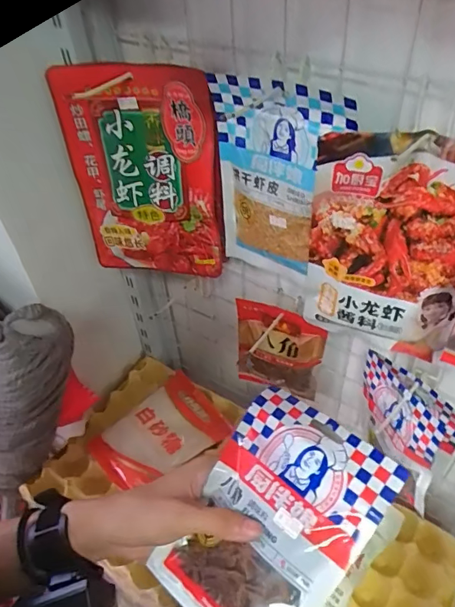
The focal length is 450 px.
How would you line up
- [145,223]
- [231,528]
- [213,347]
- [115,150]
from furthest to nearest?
[213,347]
[145,223]
[115,150]
[231,528]

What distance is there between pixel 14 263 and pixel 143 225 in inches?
6.93

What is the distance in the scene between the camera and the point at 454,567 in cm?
61.1

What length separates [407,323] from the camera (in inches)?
18.55

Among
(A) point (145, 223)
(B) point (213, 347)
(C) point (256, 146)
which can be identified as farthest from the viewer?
(B) point (213, 347)

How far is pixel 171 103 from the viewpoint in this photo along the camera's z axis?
0.468m

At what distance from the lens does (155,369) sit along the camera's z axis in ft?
2.671

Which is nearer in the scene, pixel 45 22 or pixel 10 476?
pixel 45 22

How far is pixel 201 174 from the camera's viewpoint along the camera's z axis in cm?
54.1

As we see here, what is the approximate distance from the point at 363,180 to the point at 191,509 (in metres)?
0.304

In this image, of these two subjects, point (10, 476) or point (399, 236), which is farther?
point (10, 476)

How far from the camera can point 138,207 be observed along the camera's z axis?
55.5 centimetres

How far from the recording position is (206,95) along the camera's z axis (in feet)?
1.507

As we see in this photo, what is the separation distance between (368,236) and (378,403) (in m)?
0.225

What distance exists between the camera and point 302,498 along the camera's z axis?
13.32 inches

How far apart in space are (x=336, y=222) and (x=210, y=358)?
17.58 inches

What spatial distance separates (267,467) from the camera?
14.09 inches

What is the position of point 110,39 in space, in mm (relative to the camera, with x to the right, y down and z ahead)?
(-129, -291, 501)

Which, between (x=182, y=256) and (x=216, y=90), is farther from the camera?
(x=182, y=256)

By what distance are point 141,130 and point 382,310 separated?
32.3 centimetres

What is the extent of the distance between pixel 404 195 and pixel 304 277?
15.1cm

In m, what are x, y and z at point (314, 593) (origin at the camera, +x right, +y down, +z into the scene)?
(0.061, 0.203, 0.317)

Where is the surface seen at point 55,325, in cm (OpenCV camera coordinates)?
(-20.5, 2.6, 54.0)
